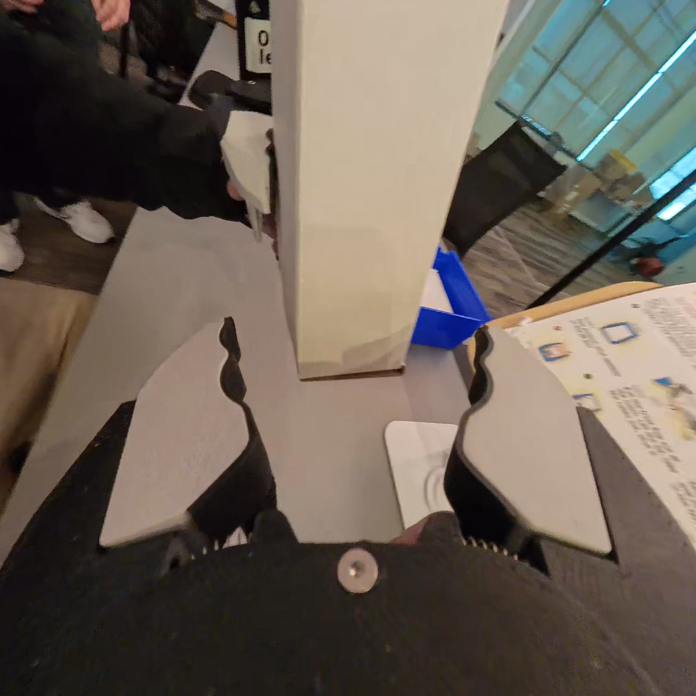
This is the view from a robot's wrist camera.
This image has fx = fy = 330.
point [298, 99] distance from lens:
8.4 cm
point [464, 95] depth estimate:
8.9 cm
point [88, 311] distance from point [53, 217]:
124.7 cm
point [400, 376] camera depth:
54.8 cm
